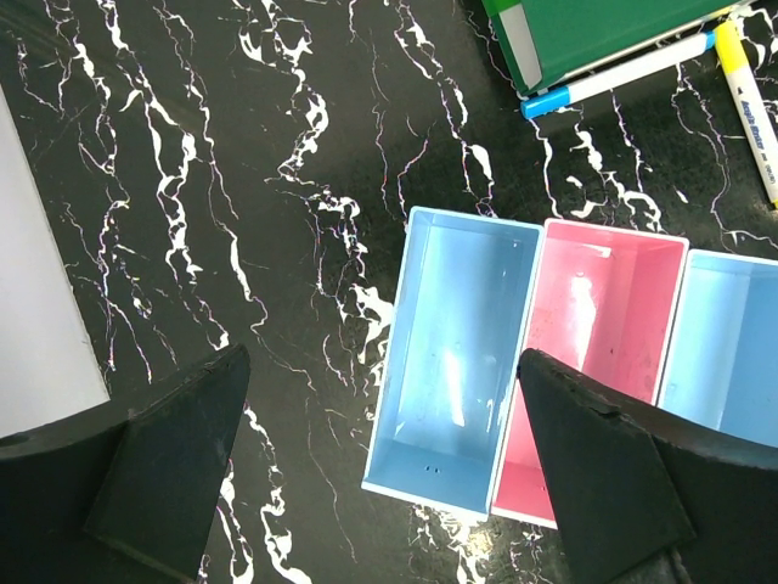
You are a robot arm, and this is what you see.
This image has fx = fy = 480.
(1) How far does the TCP still need to travel forward to reach the level of the yellow-capped marker at <742, 82>? Answer in cm.
Solution: 21.5 cm
(2) Looking at the image, is the yellow-capped marker at <742, 82> situated on the gripper's left or right?
Solution: right
